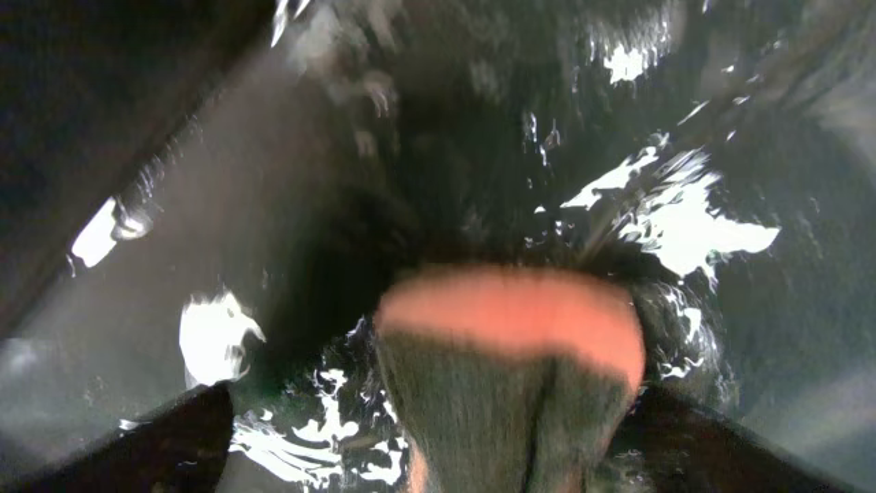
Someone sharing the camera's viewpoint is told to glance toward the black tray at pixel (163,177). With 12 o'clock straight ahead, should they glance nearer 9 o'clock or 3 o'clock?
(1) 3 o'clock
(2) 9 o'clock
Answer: (2) 9 o'clock
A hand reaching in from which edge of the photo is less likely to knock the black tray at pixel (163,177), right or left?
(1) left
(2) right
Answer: (2) right
